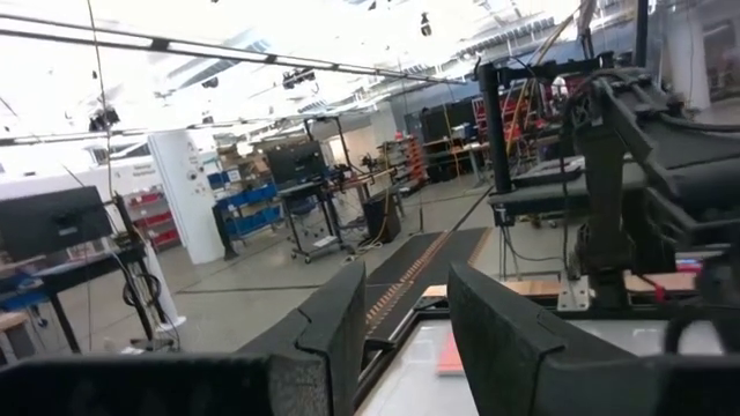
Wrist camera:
For this image, is point (80, 276) less than 1.3 m away from the camera? Write 1 for yes and 0 for no. -> 0
I want the one farther from the camera, point (282, 269) or point (384, 269). -> point (282, 269)
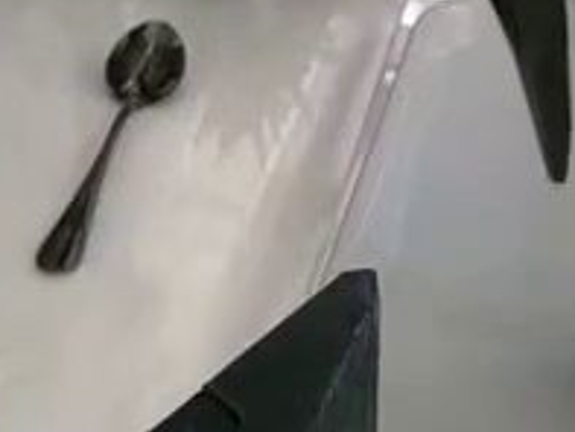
For this image, is point (398, 313) less than 0.82 m away from the camera? Write 1 for yes and 0 for no. -> 1
I want the one farther from the camera, point (407, 1) or point (164, 135). -> point (407, 1)
